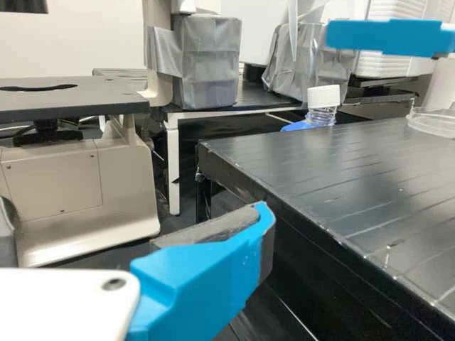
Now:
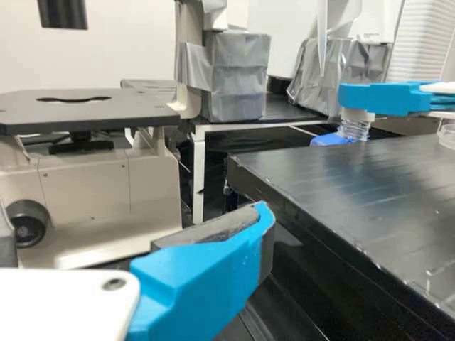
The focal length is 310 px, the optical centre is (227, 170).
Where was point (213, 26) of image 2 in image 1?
[181, 9]
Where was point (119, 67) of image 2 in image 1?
[89, 56]
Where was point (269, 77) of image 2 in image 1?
[245, 64]
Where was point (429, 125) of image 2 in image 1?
[400, 110]
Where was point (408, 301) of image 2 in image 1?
[369, 275]
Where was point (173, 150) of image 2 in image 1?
[146, 139]
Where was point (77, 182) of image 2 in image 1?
[44, 174]
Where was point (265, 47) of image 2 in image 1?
[236, 31]
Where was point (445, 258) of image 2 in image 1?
[406, 233]
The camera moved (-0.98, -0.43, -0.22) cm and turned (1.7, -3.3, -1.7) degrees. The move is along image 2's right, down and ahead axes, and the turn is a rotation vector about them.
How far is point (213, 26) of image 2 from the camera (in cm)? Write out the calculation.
Match in image 1: (181, 9)
Lens distortion: small
Corrected for the turn = (181, 9) rotated by (-1.7, 3.3, 1.7) degrees = (204, 20)
Shift in x = 204 - 213 = -9 px, too small to triangulate
Depth by eye: about 35.6 cm
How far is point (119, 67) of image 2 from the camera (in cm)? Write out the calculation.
Match in image 1: (89, 56)
Lens distortion: small
Corrected for the turn = (89, 56) rotated by (-1.7, 3.3, 1.7) degrees = (114, 65)
Shift in x = 114 - 119 = -5 px, too small to triangulate
Depth by eye: about 93.3 cm
